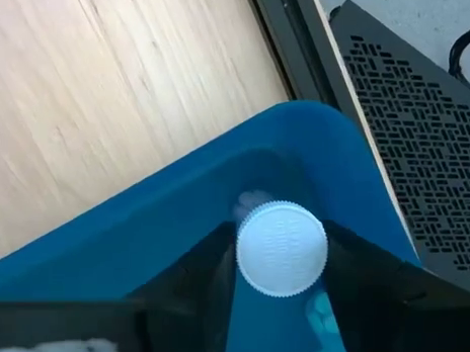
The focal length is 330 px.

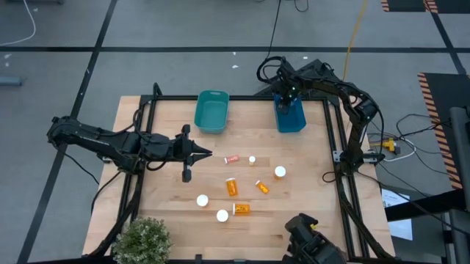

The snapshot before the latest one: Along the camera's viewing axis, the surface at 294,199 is 15.4cm out.
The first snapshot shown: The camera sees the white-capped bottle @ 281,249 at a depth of 9.2cm.
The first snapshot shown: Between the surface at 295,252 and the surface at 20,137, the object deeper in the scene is the surface at 20,137.
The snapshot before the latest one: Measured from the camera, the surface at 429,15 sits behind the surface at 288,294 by 84.0cm.
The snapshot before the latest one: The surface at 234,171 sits 15.1cm from the camera.
